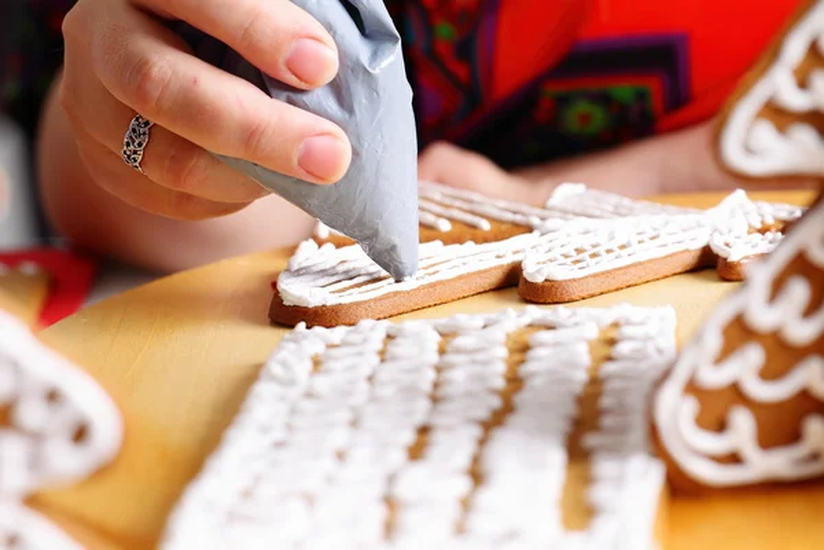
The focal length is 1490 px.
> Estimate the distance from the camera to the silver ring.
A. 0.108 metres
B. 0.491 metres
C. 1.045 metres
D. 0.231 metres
B. 0.491 metres
